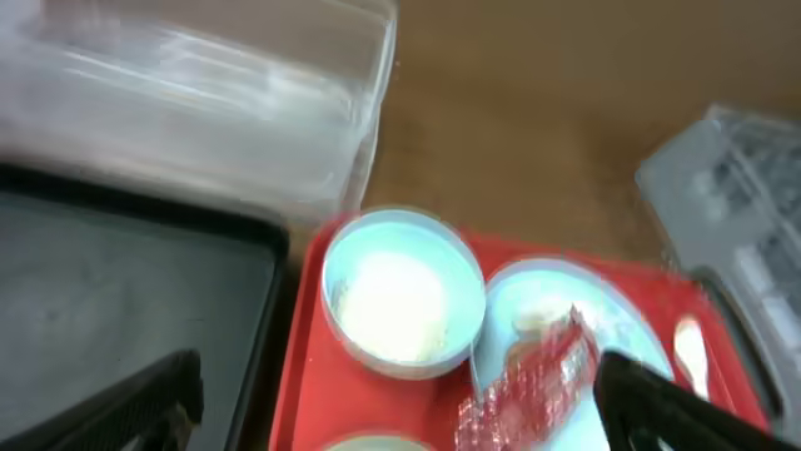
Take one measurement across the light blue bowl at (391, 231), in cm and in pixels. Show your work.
Real size ≈ 12.2 cm
Edge pixels: (403, 211), (403, 378)
Size in the image = 378 - 211 = 167 px
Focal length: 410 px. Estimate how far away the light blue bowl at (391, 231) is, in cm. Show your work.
Depth = focal length · real size / size in the image = 410 · 12.2 / 167 = 30.0 cm
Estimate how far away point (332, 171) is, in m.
0.373
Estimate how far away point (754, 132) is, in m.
0.480
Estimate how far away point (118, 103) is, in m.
0.351
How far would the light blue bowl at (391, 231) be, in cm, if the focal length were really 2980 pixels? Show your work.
Depth = focal length · real size / size in the image = 2980 · 12.2 / 167 = 217.7 cm
